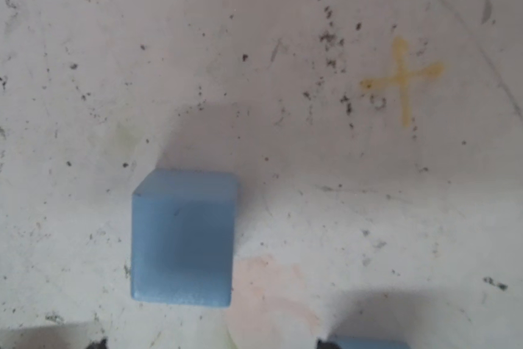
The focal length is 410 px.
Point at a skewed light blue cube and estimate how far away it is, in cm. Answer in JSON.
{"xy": [183, 204], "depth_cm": 11.5}
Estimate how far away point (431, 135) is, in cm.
13.6
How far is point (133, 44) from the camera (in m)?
0.139
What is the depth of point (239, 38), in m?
0.136
